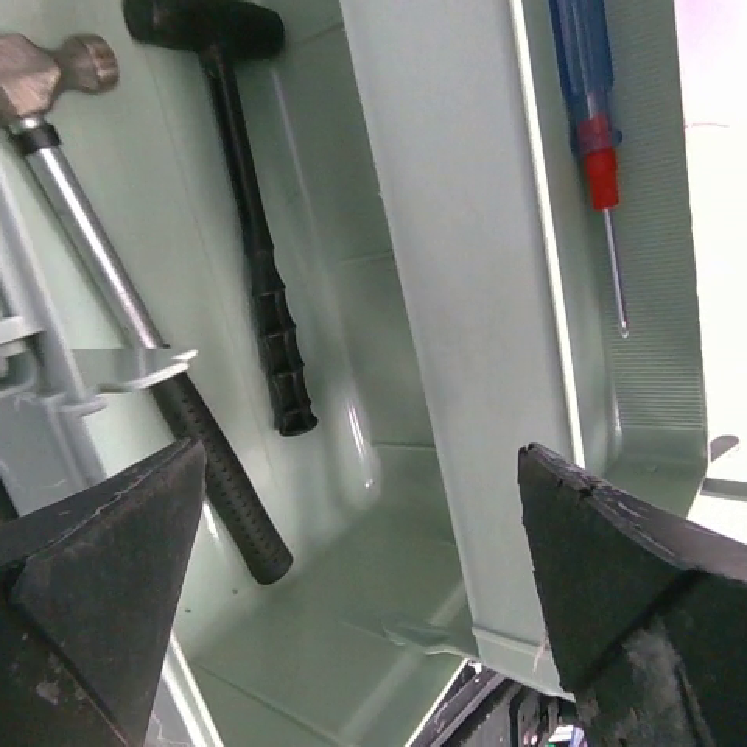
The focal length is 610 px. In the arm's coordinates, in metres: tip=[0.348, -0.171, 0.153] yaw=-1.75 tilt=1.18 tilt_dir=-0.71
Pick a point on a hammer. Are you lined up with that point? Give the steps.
Hammer: at (17, 77)
Where the gripper would land if lowered vertically: (80, 439)
Offset right in the image ≈ -0.036 m
Offset up in the image ≈ 0.126 m
Image right, in the arm's axes = (cos(yaw), sin(yaw)) = (cos(-1.75), sin(-1.75)) = (-0.178, -0.984)
Image up, in the arm's axes = (-sin(yaw), cos(yaw)) = (0.984, -0.178)
Move = offset right × image right + offset up × image up = -0.036 × (-0.178, -0.984) + 0.126 × (0.984, -0.178) = (0.130, 0.013) m
Goal = tip + move = (0.348, -0.171) + (0.130, 0.013) = (0.478, -0.158) m
Distance to move = √(0.130² + 0.013²) = 0.131 m
Lined up (within 0.02 m)? 0.131 ≥ 0.02, so no
